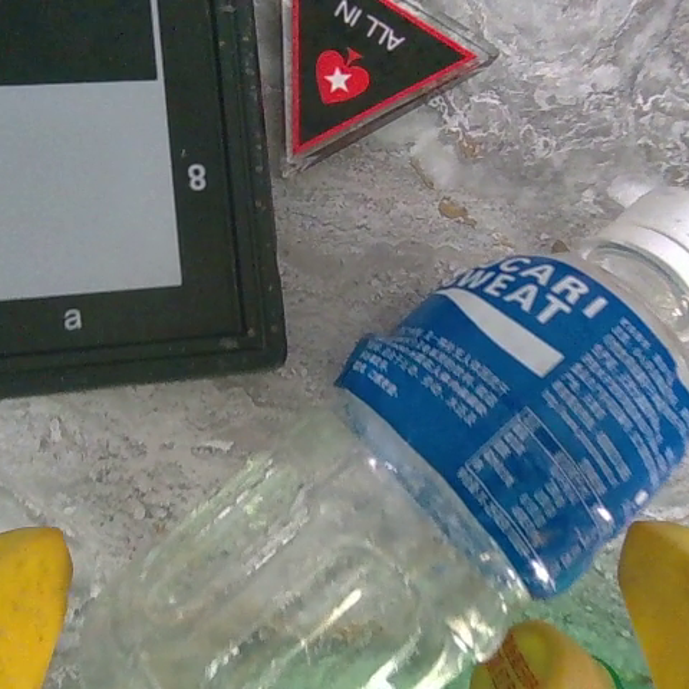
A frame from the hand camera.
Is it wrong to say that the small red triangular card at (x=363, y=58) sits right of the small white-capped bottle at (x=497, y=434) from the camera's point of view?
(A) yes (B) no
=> (A) yes
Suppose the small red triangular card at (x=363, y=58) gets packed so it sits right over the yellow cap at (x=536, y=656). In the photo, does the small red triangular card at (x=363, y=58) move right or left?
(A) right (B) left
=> (A) right
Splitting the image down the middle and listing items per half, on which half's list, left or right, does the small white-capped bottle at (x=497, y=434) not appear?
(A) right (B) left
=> (B) left
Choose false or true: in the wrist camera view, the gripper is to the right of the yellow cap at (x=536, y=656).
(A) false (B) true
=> (A) false
